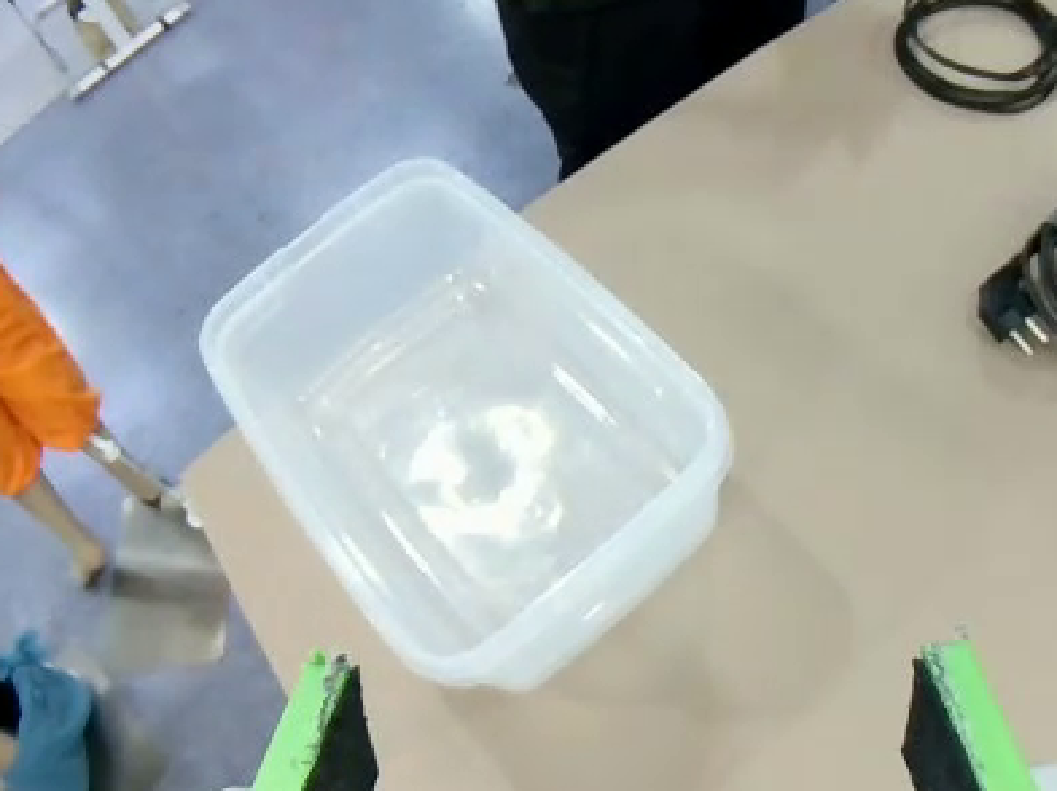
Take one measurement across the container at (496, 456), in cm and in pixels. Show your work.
True span ≈ 21.3 cm
Edges: (316, 546), (614, 297)
Apparent span = √((614 − 316)² + (546 − 297)²) = 388 px
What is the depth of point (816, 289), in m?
0.660
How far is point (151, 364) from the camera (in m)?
2.096
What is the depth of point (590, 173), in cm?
76.2
